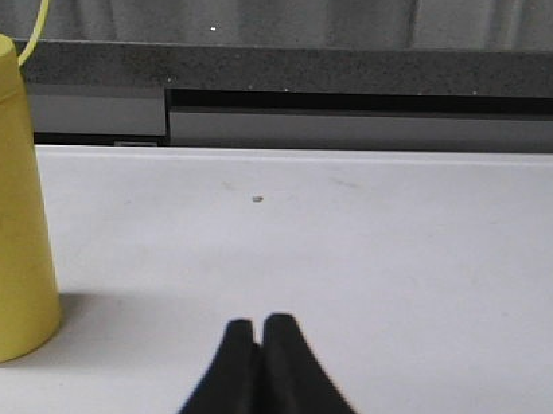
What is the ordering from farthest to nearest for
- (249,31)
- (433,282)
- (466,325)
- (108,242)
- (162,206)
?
(249,31)
(162,206)
(108,242)
(433,282)
(466,325)

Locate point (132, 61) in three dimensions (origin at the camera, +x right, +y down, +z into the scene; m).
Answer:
(-0.120, -0.122, 0.546)

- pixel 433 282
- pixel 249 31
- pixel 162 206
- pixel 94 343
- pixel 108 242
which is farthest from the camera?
pixel 249 31

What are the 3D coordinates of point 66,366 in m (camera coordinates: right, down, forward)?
(-0.111, 0.085, 0.353)

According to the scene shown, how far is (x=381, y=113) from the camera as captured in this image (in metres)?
0.59

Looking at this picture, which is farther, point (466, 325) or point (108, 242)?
point (108, 242)

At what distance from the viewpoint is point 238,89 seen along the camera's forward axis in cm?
55.6

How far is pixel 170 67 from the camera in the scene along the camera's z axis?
0.55 metres

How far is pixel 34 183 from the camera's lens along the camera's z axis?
32.5 cm

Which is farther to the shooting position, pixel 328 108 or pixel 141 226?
pixel 328 108

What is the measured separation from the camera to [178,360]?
1.182ft

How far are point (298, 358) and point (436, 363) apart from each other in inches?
11.28

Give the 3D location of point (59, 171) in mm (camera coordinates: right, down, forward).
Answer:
(-180, -30, 546)

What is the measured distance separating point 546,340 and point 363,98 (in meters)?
0.28

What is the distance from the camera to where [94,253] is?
44.6 cm

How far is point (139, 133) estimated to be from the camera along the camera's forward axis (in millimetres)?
596

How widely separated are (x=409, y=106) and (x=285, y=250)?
8.62 inches

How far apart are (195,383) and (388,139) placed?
329 millimetres

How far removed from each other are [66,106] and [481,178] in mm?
362

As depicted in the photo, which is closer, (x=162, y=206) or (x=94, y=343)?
(x=94, y=343)

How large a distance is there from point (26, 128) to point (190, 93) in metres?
0.29

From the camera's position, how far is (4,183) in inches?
12.05

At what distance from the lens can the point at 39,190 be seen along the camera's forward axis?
0.34 meters
